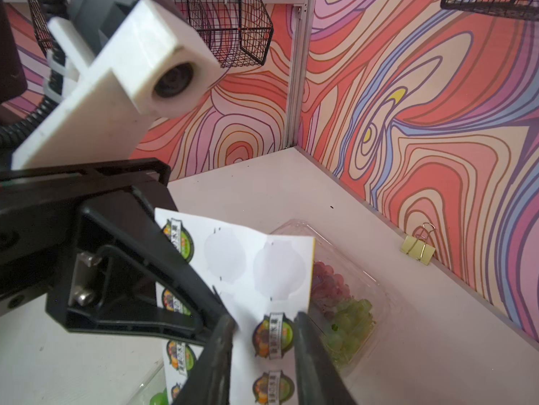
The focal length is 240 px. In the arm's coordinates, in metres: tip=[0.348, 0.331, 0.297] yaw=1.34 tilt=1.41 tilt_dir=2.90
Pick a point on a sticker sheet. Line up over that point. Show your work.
Sticker sheet: pixel (256, 267)
Where the gripper would land: (264, 343)
Error right in the picture ≈ -0.006 m
Error up in the picture ≈ 0.016 m
Picture right, in the arm's axes = (cos(yaw), sin(yaw)) = (cos(1.34), sin(1.34)) = (0.229, 0.973)
Picture up, in the arm's axes = (-sin(yaw), cos(yaw)) = (-0.973, 0.229)
Move = error right · picture right + error up · picture up = -0.006 · (0.229, 0.973) + 0.016 · (-0.973, 0.229) = (-0.017, -0.002) m
Goal = tip + move = (0.348, 0.331) + (-0.017, -0.002) = (0.331, 0.329) m
Length of the move = √((-0.017)² + (-0.002)²) = 0.017 m
Lined up already (within 0.02 m)? 0.017 < 0.02, so yes
